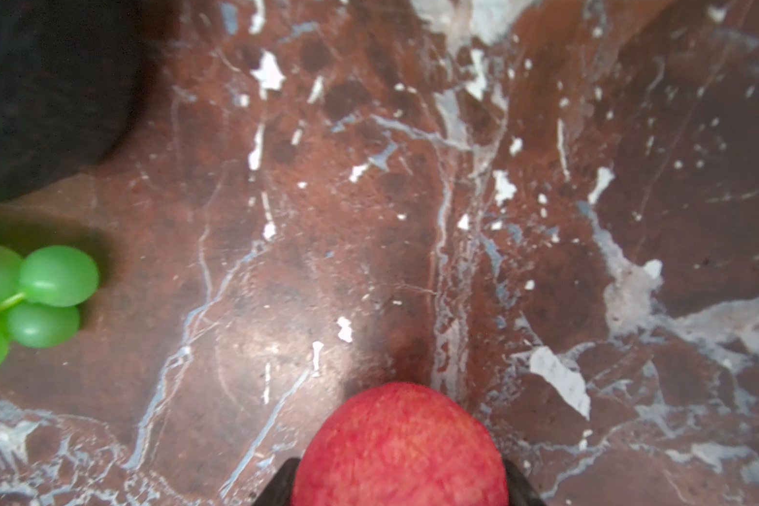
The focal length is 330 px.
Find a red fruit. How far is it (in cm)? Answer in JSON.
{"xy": [401, 496], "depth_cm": 6.8}
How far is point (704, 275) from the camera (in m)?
0.099
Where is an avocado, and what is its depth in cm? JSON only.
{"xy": [39, 55], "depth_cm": 7.7}
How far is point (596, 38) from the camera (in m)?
0.093
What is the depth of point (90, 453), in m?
0.135
